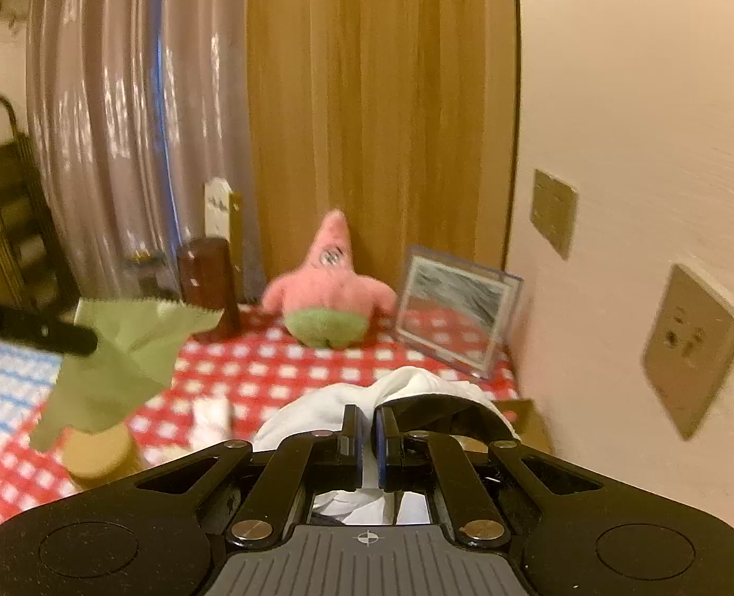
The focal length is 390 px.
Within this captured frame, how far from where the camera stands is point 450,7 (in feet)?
1.844

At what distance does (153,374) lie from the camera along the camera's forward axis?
0.241m

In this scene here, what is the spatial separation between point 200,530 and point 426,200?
2.424ft

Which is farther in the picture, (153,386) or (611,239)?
(611,239)

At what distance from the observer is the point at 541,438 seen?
1.430 ft

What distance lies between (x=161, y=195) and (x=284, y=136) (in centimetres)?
127.1

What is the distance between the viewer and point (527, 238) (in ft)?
2.063

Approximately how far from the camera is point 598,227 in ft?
1.155

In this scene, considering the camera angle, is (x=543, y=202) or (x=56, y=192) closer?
(x=543, y=202)

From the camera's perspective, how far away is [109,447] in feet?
1.097

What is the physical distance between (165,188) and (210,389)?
1.428 m

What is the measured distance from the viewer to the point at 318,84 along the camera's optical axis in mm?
658

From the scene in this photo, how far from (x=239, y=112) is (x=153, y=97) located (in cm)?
46.8

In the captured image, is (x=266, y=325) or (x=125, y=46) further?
(x=125, y=46)

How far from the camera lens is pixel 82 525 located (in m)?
0.044

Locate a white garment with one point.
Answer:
[326,405]

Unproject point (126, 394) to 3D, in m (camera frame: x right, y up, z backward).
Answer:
(-0.162, -0.063, -0.225)

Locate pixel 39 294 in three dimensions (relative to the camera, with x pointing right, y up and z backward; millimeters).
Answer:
(-2002, 58, -1810)

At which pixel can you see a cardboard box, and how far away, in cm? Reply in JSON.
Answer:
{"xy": [530, 418], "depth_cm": 48.7}
